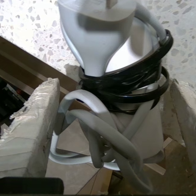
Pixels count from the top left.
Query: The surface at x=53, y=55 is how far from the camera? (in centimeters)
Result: 14.7 cm
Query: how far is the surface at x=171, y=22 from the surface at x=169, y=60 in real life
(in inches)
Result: 1.0 in
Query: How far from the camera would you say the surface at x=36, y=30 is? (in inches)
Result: 5.7 in
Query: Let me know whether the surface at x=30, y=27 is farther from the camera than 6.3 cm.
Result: yes
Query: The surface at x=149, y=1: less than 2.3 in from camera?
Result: no
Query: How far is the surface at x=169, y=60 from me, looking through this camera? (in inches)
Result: 5.1 in
